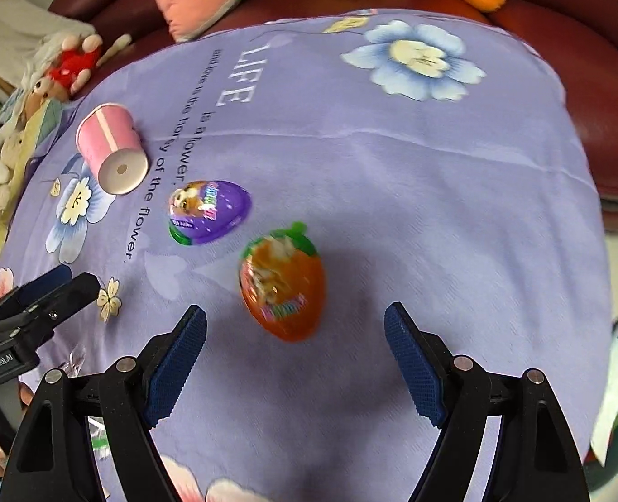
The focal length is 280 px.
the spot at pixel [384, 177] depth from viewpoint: 0.17m
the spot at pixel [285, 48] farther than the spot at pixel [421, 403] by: 0.16m
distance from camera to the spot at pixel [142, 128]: 0.25m
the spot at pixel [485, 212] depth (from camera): 0.14m
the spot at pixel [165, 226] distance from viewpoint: 0.20m
